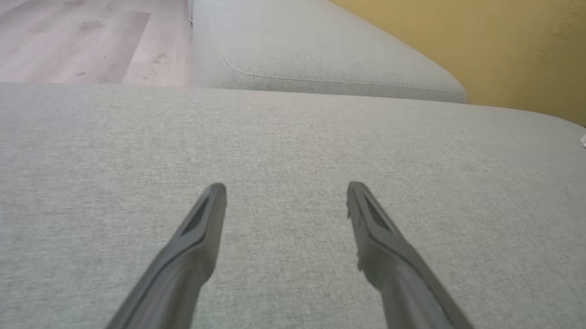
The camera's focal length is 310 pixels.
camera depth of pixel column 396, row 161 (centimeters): 25.4
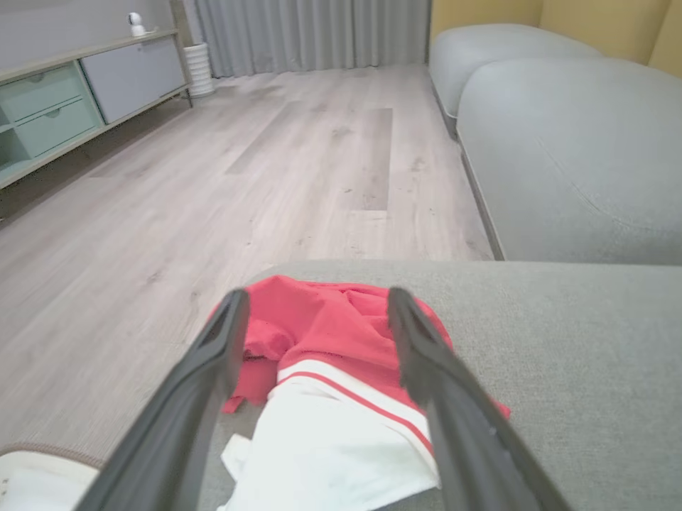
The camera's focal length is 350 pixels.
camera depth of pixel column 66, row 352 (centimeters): 76.8
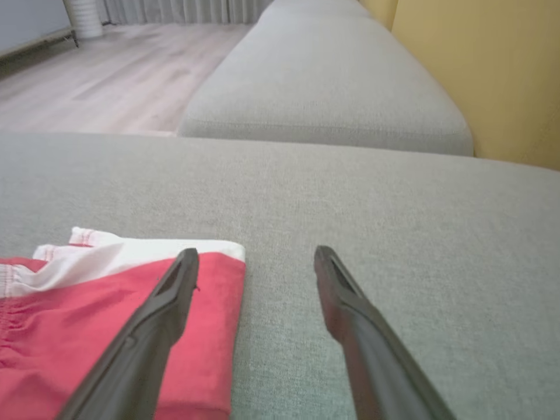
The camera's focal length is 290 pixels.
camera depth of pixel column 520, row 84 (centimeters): 48.4
